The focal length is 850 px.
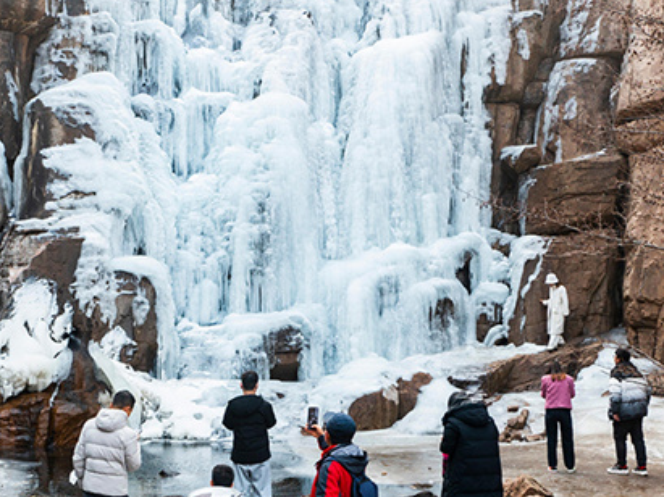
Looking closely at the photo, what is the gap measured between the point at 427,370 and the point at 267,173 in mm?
6515

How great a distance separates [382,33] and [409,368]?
10497mm

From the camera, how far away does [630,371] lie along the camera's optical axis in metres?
10.6

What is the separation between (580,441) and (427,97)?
37.6ft

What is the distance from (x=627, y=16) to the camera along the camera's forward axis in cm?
962

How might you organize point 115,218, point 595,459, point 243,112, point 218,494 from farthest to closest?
point 243,112
point 115,218
point 595,459
point 218,494

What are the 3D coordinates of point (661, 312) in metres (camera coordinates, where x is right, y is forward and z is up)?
(6.54, 17.53, -1.27)

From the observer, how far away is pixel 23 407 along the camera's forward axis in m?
13.1

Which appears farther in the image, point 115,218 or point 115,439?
point 115,218

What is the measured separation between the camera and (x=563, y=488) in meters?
9.62

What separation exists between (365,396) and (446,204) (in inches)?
295

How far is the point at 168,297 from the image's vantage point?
17303 millimetres

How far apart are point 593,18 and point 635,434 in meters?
14.7

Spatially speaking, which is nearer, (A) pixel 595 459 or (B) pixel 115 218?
(A) pixel 595 459

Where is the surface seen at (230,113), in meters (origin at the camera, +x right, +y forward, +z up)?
(-2.62, 21.55, 3.46)

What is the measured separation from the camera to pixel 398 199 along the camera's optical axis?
70.2 feet

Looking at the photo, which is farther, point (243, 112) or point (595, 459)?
point (243, 112)

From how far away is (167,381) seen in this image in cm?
1628

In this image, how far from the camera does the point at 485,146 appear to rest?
2233 centimetres

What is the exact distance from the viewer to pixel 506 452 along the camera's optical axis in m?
12.5

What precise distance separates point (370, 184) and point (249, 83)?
440cm

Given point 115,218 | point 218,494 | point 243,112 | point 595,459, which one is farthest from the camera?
point 243,112

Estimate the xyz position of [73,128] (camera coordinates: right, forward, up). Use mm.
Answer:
(-5912, 18944, 2755)
